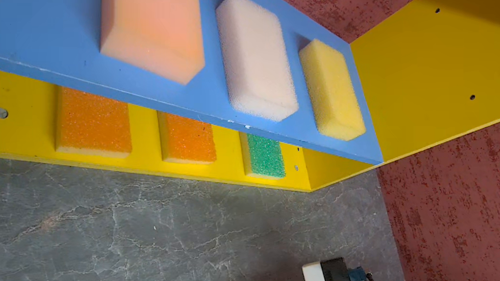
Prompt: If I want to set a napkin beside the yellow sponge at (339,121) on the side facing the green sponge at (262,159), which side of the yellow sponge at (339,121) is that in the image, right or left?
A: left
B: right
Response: A

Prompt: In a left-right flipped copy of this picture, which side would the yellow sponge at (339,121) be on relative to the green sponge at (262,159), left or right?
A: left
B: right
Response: A

